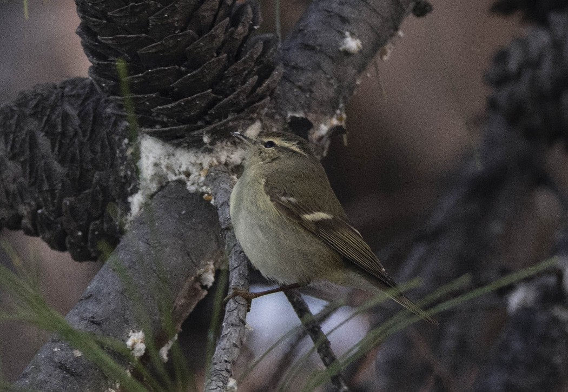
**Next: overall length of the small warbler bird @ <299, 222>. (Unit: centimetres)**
Looks like 9.7cm.

